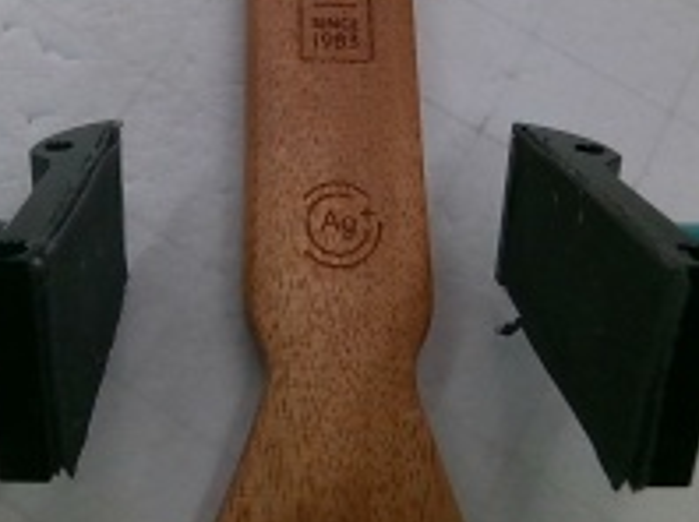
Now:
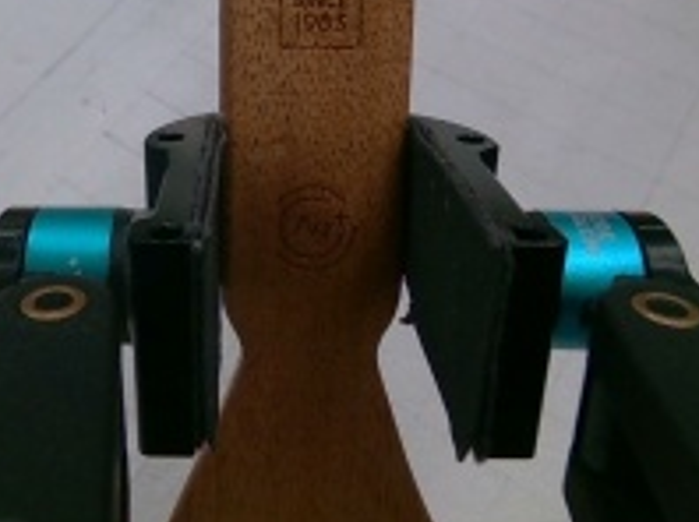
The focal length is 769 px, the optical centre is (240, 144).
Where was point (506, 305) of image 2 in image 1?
on the gripper
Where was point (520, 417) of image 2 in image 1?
on the gripper
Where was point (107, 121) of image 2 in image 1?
out of view
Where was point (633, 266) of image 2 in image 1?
on the gripper
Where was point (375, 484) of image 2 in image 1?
moved
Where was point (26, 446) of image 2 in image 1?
on the gripper
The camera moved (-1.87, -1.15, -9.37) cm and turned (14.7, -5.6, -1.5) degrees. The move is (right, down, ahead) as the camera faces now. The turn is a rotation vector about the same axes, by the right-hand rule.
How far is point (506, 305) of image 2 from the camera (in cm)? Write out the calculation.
Match in image 1: it moves with the camera, so can't triangulate
Depth by eye ≈ 6.8 cm
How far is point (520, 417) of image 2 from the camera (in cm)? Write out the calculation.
Match in image 1: it moves with the camera, so can't triangulate
Depth by eye ≈ 7.4 cm
